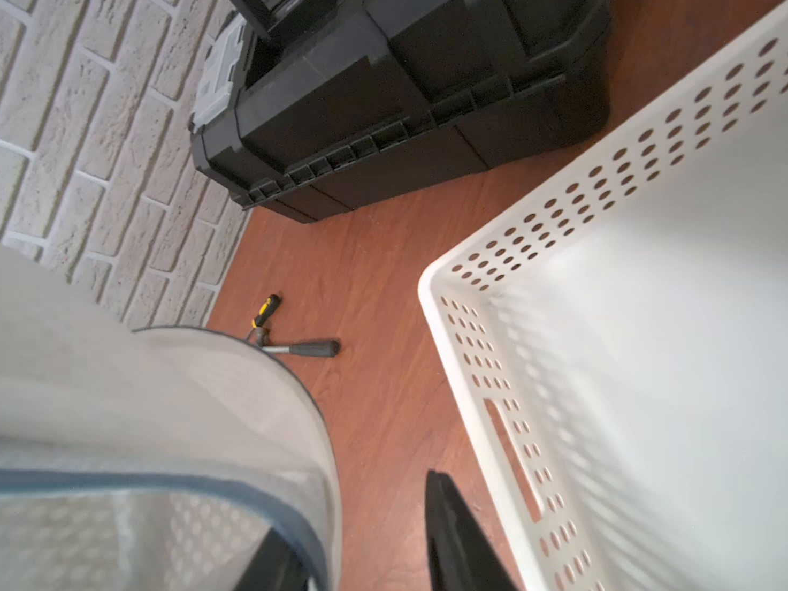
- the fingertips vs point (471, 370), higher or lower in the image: lower
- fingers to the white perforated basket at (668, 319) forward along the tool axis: 13.8 cm
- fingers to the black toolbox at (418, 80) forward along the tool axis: 22.5 cm
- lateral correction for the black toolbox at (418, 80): right
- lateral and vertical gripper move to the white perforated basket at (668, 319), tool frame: 18.5 cm right, 3.0 cm down
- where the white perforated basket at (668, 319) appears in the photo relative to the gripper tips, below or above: above
